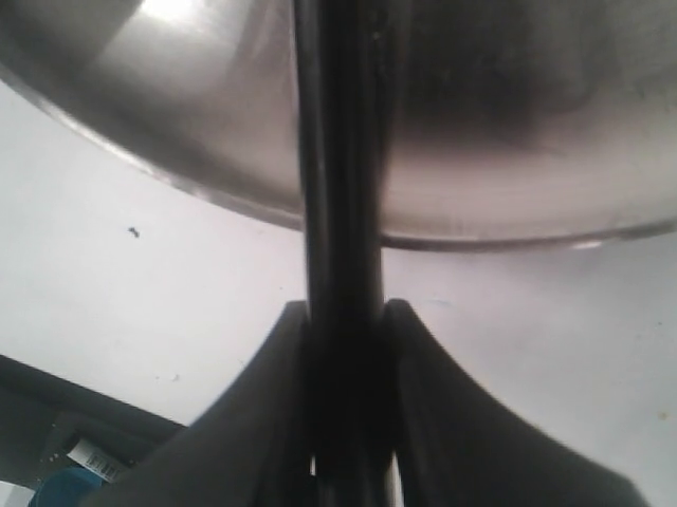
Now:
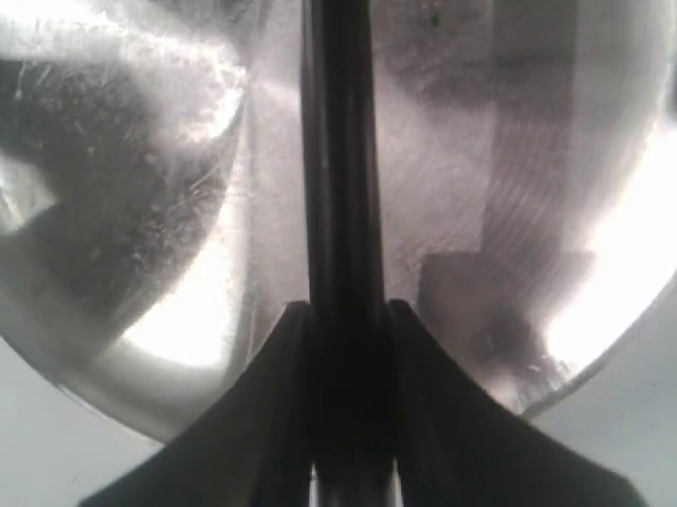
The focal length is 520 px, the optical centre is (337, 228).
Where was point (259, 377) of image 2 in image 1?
on the gripper
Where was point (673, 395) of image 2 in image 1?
out of view
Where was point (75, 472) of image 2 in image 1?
[20, 211]
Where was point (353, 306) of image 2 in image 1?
moved
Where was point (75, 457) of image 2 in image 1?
[19, 190]
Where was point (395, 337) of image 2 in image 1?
on the gripper
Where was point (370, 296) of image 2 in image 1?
on the gripper
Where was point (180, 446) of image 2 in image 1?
on the gripper
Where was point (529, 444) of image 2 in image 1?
on the gripper
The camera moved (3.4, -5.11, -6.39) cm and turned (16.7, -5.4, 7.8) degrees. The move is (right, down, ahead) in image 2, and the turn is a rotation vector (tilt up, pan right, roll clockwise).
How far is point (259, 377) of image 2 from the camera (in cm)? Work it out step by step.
Same point in image 1: it moves with the camera, so can't triangulate
Depth by eye ~ 8.7 cm
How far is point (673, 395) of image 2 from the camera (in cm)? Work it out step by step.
Same point in image 1: out of view, so can't triangulate
Depth by eye ~ 15.9 cm
